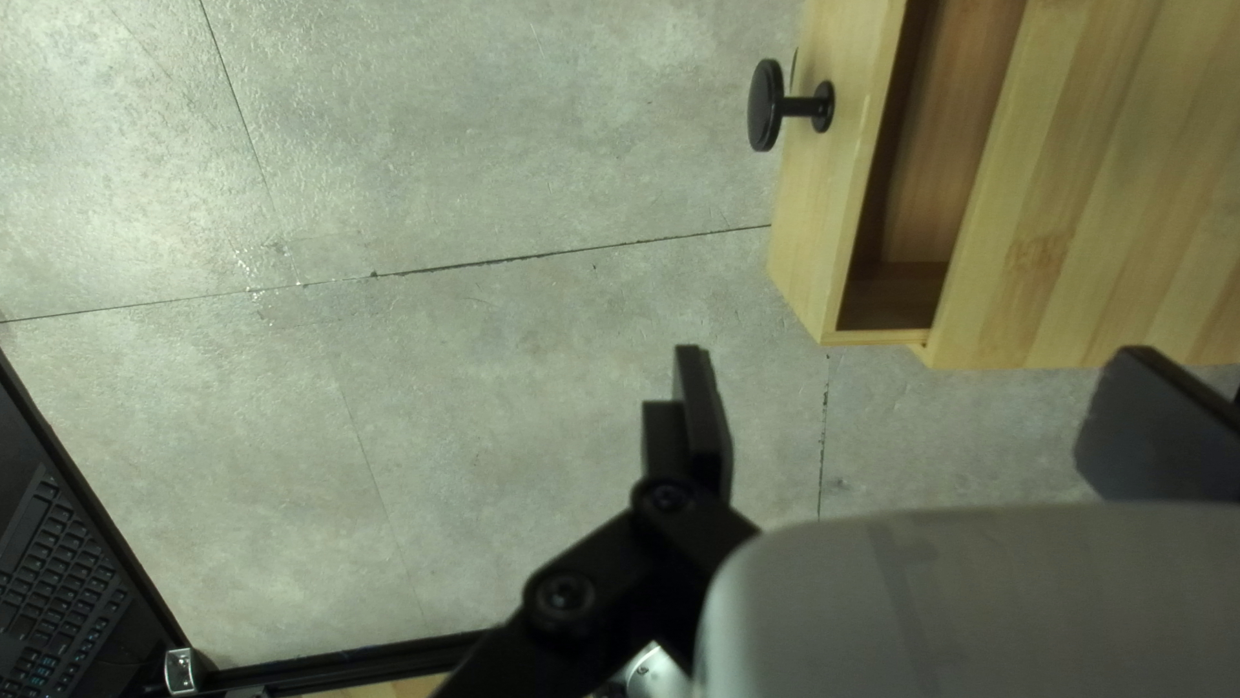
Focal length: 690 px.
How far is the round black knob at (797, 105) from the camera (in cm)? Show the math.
Actual span ≈ 3.0 cm
Endpoints: (747, 105), (834, 105)
Span in the image = 834 - 747 = 87 px
Depth = focal length · actual span / span in the image = 690 · 3.0 / 87 = 23.8 cm
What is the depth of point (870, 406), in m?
0.469
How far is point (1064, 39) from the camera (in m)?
0.197
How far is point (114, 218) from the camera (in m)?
0.354
